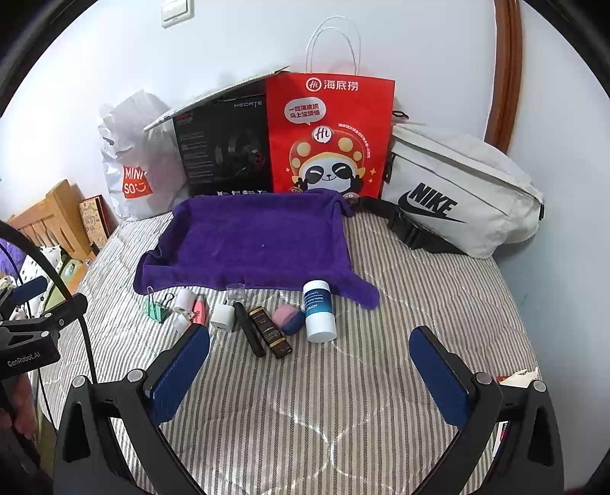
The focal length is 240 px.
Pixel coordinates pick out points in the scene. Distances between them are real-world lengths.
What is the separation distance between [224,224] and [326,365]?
1.074ft

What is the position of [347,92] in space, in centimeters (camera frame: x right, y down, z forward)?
(6.6, -29.3, 33.3)

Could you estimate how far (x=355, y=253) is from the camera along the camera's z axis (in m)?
0.393

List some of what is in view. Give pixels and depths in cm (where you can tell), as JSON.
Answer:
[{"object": "white bottle", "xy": [319, 310], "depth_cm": 27.7}, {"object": "pink-and-blue sponge", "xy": [289, 319], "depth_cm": 28.7}, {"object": "purple towel", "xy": [252, 236], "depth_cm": 41.6}, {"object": "white plug", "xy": [223, 318], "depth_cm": 27.8}, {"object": "clear cup", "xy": [235, 292]}, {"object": "dark tube", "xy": [272, 332], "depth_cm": 28.2}]

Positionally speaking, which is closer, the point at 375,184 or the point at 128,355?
the point at 128,355

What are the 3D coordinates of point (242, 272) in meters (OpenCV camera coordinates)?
(-0.094, 0.019, 0.317)

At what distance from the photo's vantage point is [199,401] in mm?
219

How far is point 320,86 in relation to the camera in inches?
12.91

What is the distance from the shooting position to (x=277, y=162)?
0.436 m

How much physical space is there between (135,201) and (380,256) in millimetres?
542

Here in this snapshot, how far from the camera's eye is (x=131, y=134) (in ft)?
1.033

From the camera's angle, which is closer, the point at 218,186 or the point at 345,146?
the point at 345,146

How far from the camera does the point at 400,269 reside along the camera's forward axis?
1.203 feet

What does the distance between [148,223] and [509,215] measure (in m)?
0.754

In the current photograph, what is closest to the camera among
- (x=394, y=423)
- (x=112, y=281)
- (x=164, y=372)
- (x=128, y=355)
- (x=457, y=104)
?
(x=164, y=372)

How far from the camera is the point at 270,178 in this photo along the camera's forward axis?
0.479 meters

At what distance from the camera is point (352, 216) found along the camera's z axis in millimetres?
464

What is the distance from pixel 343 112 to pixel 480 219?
1.012ft
